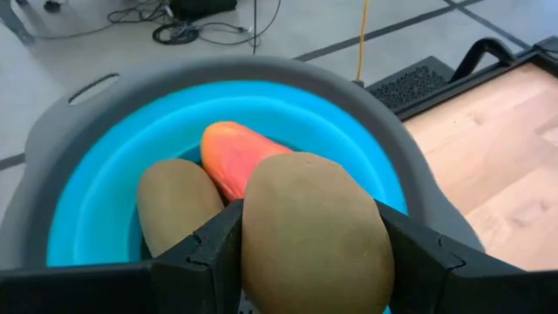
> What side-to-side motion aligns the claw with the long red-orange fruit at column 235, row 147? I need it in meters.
Maybe 0.039 m to the left.
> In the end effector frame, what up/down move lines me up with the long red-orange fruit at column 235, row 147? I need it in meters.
You need 0.002 m up.
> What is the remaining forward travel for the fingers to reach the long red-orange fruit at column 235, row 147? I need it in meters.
The long red-orange fruit at column 235, row 147 is 0.072 m ahead.
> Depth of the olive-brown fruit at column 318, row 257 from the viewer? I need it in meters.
0.072 m from the camera.
